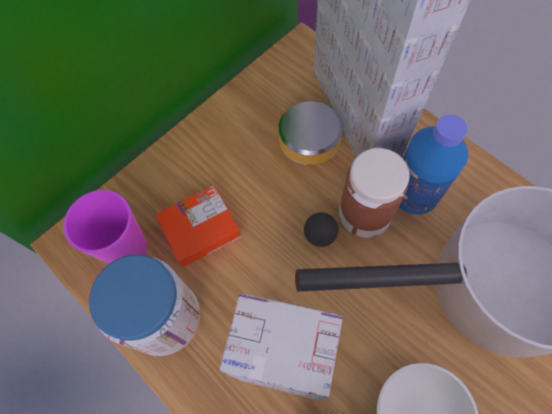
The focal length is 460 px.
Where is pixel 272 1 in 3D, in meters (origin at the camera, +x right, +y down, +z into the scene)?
(-0.004, -0.298, 0.668)

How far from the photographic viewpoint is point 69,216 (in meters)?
0.50

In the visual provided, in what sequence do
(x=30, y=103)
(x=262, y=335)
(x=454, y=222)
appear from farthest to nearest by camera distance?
(x=454, y=222) → (x=30, y=103) → (x=262, y=335)

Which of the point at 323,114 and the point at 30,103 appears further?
the point at 323,114

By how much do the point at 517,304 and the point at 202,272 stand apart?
1.229 feet

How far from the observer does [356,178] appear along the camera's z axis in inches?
18.99

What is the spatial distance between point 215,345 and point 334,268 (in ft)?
0.60

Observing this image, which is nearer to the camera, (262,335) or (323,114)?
(262,335)

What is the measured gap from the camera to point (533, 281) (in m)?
0.55

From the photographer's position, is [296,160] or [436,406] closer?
[436,406]

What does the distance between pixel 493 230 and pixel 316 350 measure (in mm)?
320

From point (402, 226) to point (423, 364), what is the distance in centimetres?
17.0

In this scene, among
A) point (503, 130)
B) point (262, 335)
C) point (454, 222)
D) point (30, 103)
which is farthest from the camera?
point (503, 130)

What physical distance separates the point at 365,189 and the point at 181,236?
22.9 centimetres

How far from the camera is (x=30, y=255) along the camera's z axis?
1415 millimetres

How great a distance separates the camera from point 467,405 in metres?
0.48

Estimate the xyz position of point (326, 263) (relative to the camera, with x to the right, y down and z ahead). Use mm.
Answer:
(62, 70, 568)

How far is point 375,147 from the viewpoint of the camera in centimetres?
55.0

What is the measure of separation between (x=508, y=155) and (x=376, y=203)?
1.21 m

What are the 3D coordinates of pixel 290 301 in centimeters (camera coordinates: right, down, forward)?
(1.7, 11.3, 55.1)

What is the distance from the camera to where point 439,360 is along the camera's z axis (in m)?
0.52

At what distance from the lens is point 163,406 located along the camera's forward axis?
48.46 inches

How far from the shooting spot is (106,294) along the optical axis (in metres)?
0.44
